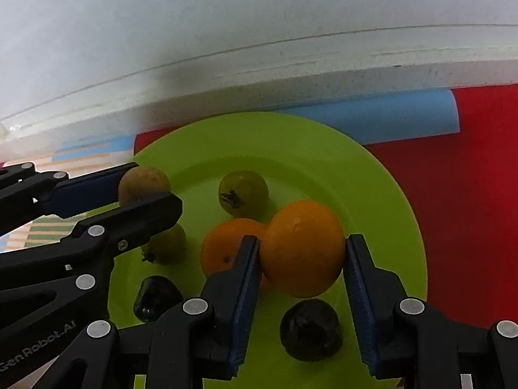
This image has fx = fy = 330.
- To slide the bigger orange seen at (x=301, y=254) away from the smaller orange seen at (x=218, y=250), which way should I push it, right or left, from the camera's view?
- Right
- Tallying items from right to left across the image, does the bigger orange seen at (x=301, y=254) get tallied before the smaller orange seen at (x=218, y=250)?
- Yes
